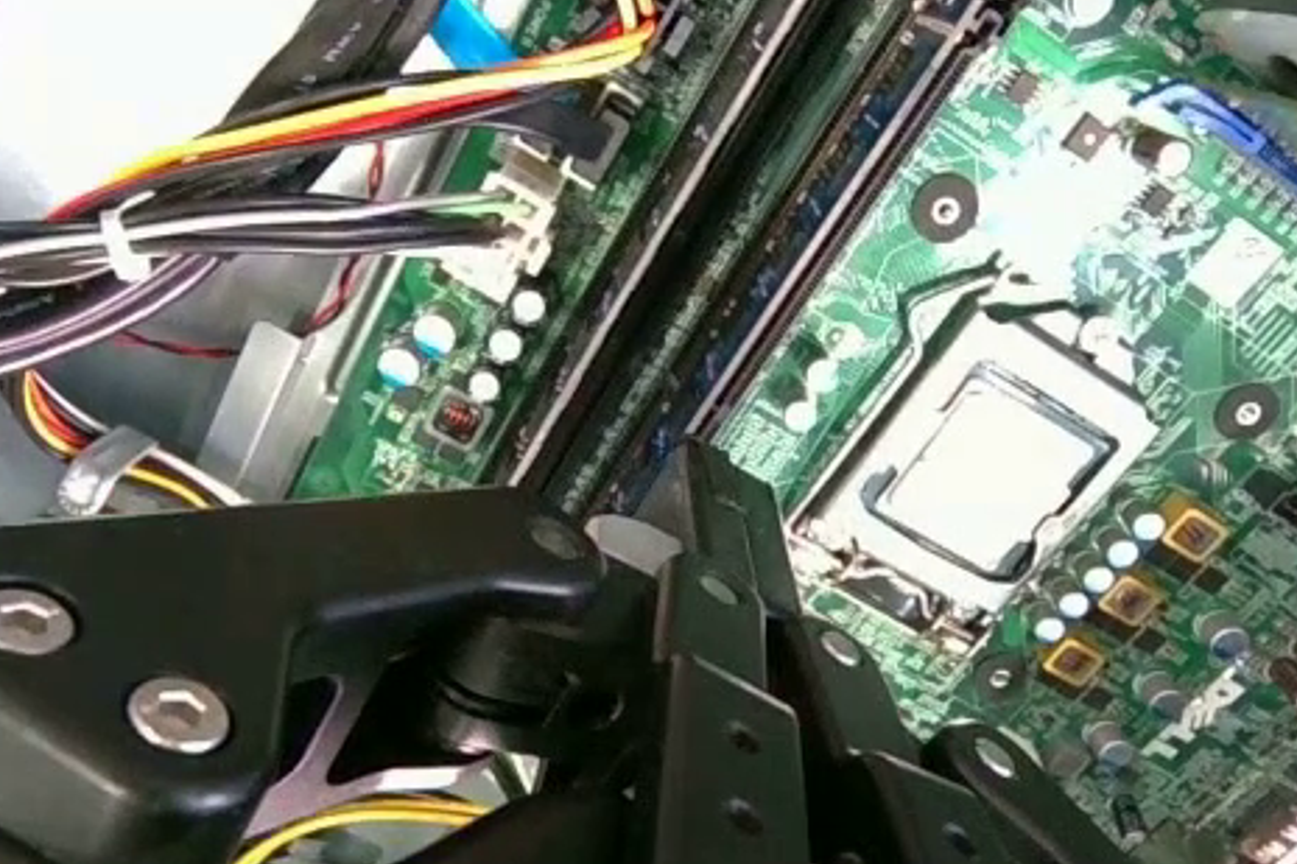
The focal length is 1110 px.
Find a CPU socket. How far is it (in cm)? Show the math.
Pixel: (999, 437)
Endpoints: (917, 585), (1050, 336)
Size in the image = sqrt((1050 - 917)^2 + (585 - 336)^2) = 282 px
Real size ≈ 5.6 cm
Distance = focal length * real size / size in the image = 1110 * 5.6 / 282 = 22.0 cm
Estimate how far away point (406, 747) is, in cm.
11.2
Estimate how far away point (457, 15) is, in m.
0.153
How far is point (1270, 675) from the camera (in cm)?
24.9
